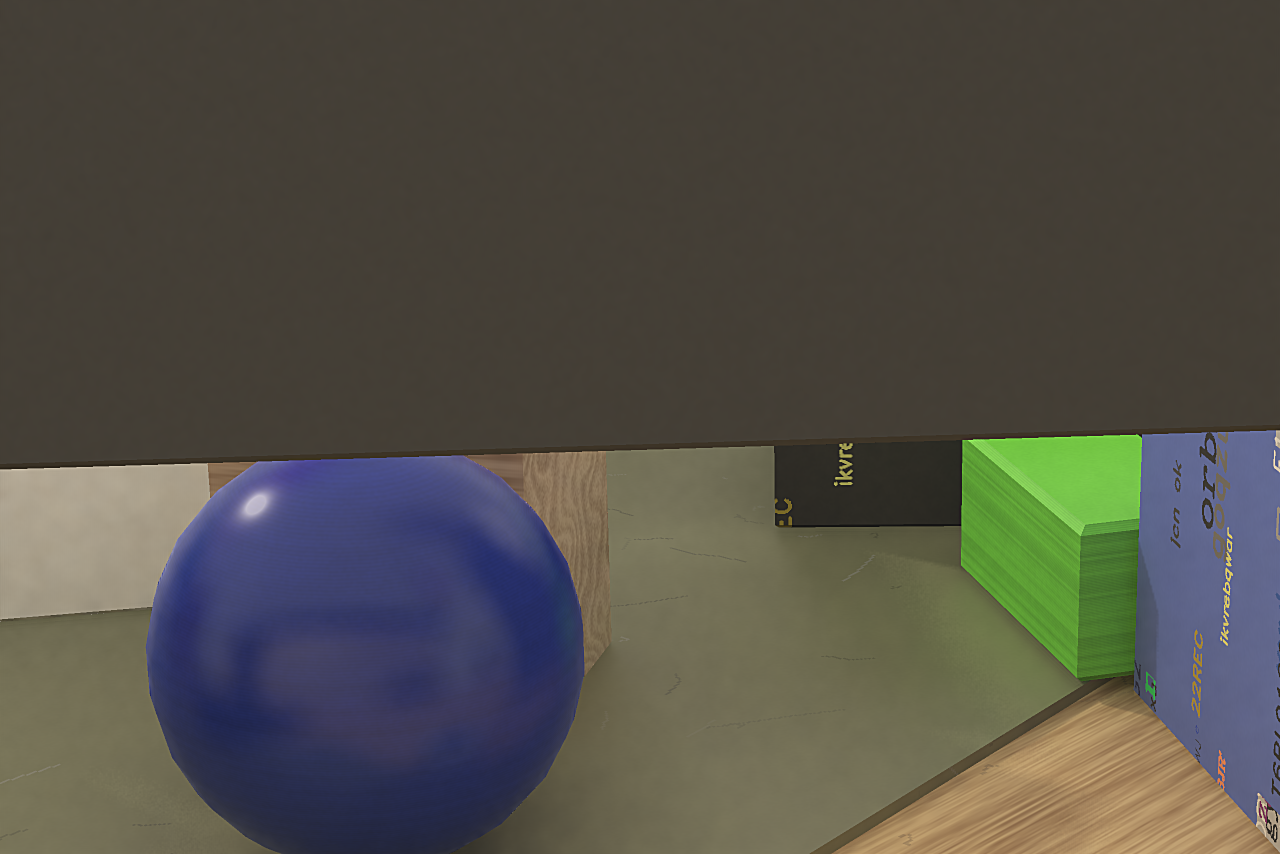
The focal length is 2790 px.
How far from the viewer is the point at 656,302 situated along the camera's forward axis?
302 mm

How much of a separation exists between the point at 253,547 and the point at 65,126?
11.9 centimetres

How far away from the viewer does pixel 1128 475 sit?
50.7 centimetres

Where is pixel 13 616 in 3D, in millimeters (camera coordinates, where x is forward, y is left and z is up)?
(531, 119, -36)

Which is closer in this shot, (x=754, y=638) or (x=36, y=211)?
(x=36, y=211)

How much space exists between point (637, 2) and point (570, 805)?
19.1 centimetres

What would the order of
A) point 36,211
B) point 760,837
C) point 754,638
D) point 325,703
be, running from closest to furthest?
point 36,211, point 325,703, point 760,837, point 754,638

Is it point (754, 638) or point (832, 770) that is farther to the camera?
point (754, 638)

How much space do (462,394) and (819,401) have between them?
3.9 cm

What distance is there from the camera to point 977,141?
0.30 m

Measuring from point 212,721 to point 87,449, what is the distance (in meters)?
0.10

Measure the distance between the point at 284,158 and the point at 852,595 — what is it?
25.8 centimetres

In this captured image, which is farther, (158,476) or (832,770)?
(158,476)

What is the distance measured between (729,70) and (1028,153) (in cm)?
3.3

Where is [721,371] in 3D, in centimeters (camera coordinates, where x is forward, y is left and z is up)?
(30.4, -0.9, 0.6)

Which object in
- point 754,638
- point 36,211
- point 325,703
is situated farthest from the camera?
point 754,638

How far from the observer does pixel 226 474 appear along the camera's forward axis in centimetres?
47.5

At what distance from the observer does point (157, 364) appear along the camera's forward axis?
0.30 m

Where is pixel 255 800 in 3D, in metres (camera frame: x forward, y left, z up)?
(0.405, 0.056, -0.054)

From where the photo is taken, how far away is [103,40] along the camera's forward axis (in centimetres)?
29.1

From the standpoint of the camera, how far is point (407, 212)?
298mm

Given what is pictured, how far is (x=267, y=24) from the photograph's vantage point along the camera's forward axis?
0.955 feet

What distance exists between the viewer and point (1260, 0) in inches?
11.53
